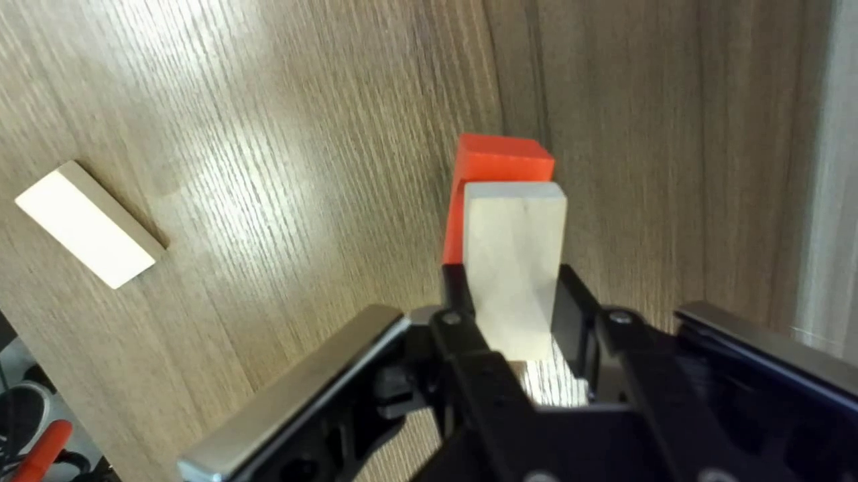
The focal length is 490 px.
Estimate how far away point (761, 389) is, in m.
0.11
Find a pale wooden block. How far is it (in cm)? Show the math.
Position in the image: (70, 205)
Edges: (67, 248), (114, 200)
Span in the image = sqrt((114 - 67)^2 + (248 - 200)^2) = 67 px
True span ≈ 3.2 cm
Distance = focal length * true span / span in the image = 490 * 3.2 / 67 = 23.4 cm
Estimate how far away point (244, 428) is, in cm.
8.7
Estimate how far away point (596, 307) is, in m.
0.14
